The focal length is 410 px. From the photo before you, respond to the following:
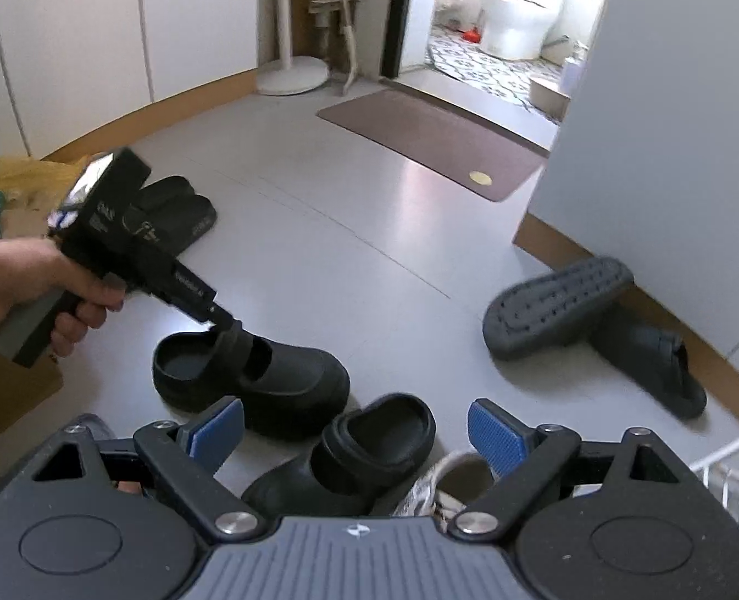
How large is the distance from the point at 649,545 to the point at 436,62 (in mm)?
1956

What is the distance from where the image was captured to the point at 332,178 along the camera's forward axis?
0.85 metres

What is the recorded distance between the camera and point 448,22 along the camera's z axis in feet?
7.55

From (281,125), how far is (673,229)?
0.94m

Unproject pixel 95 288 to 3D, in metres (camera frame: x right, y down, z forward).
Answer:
(-0.194, -0.009, 0.242)

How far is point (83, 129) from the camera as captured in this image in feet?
2.46

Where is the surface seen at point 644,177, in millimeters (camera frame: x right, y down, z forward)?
(430, -192, 509)

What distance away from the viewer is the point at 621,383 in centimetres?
59.3

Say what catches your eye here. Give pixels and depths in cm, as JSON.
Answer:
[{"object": "whitish sneaker", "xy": [452, 479], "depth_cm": 40.8}, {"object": "pale floor", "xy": [353, 221], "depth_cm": 76.4}, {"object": "brown mat", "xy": [435, 139], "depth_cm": 103.4}]

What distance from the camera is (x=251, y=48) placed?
3.310ft

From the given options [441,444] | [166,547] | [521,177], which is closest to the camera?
[166,547]

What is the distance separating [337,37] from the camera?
1.22m

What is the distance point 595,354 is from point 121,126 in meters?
1.18

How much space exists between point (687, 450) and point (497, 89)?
1.51m

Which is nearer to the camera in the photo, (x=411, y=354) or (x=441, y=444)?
(x=441, y=444)

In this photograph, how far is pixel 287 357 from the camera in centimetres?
46.6

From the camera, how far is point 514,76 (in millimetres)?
1746

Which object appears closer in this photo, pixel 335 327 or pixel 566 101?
pixel 335 327
